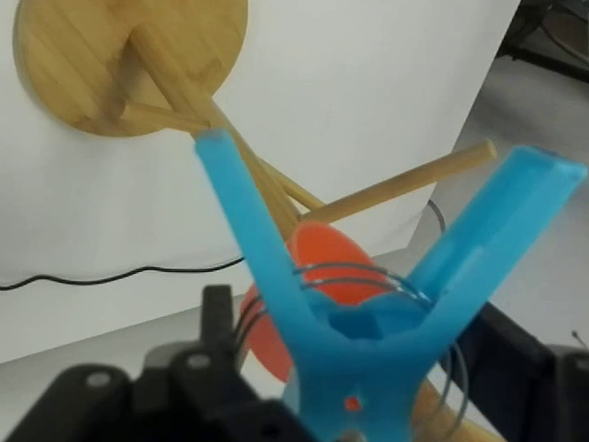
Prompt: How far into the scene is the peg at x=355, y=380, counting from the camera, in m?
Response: 0.145m

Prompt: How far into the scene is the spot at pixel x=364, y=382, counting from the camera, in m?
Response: 0.145m

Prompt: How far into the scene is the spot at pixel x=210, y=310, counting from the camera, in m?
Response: 0.146m

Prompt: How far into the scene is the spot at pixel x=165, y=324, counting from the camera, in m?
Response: 0.683m

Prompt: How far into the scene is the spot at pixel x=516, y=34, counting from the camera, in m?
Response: 1.190m

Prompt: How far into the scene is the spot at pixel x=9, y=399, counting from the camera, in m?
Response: 0.591m

